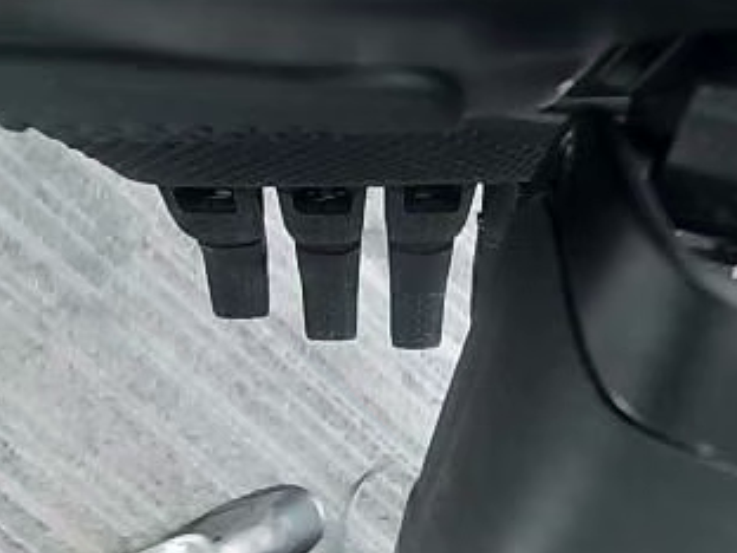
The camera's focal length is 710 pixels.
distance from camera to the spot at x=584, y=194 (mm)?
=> 62 millimetres
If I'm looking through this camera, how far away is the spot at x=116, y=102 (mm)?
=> 61 millimetres
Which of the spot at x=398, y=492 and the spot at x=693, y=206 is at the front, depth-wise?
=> the spot at x=693, y=206
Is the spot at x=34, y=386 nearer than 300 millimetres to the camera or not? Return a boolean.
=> false
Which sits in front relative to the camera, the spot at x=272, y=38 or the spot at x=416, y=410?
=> the spot at x=272, y=38
